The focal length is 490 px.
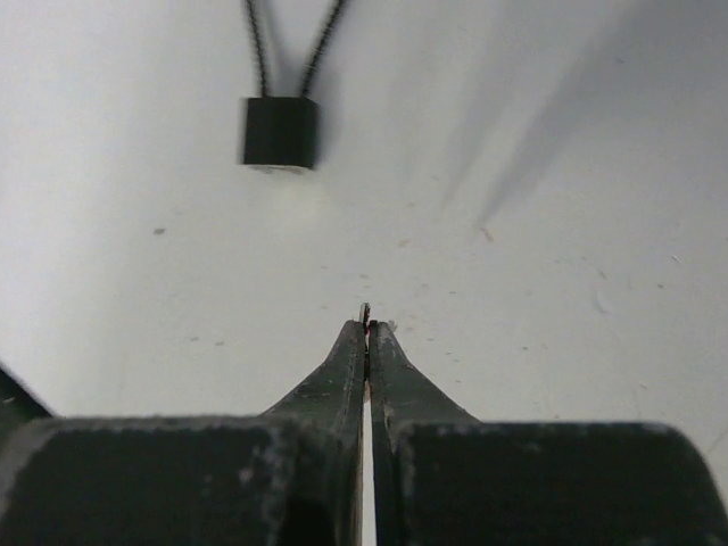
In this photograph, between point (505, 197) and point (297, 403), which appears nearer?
point (297, 403)

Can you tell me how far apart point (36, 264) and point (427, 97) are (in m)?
0.257

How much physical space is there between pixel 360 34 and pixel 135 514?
22.6cm

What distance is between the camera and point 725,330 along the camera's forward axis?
185 mm

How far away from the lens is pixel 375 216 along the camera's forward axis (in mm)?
227

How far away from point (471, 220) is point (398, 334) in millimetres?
63

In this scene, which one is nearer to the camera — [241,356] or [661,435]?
[661,435]

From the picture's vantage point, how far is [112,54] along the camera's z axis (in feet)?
0.875

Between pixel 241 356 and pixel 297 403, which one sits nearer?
pixel 297 403

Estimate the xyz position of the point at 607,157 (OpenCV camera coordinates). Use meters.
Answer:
(0.097, -0.046, 0.192)

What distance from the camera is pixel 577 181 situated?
0.645 ft

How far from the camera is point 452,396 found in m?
0.224

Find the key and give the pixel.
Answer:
(364, 309)

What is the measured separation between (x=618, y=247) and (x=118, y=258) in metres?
0.257

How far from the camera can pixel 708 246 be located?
0.603 ft

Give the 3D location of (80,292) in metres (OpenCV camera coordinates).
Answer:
(-0.170, 0.012, 0.293)

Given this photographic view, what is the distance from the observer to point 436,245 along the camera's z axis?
0.219 meters

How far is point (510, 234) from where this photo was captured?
20.8 cm
